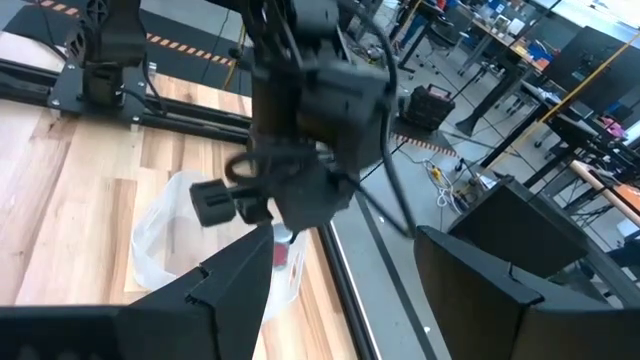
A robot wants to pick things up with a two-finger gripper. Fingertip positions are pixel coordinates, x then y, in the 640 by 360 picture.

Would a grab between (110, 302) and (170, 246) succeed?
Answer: No

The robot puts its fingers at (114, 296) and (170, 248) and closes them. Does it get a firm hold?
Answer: No

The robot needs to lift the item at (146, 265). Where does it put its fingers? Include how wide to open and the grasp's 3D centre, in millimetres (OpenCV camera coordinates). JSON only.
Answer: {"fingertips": [[119, 248], [171, 293]], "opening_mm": 81, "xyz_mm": [-199, 103, 375]}

